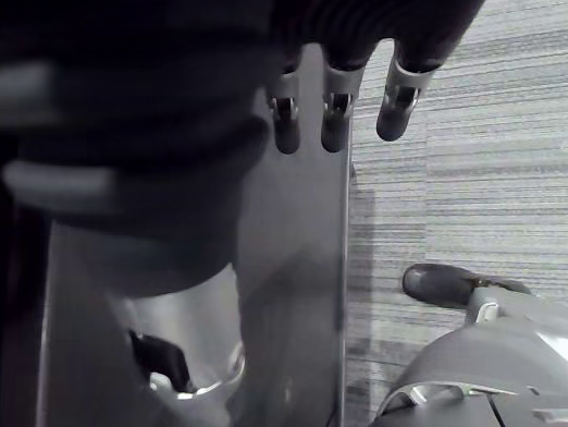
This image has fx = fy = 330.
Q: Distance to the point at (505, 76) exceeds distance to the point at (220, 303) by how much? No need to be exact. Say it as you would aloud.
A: Five hundred one millimetres.
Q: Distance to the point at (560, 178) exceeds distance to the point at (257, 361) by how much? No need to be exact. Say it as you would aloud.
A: Three hundred thirty millimetres.
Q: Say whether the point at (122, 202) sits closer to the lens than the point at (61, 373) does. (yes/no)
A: Yes.
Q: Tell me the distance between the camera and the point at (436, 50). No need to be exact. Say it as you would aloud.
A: Seventy-three millimetres.
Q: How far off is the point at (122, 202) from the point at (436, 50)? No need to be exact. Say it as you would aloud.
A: Seventy-one millimetres.
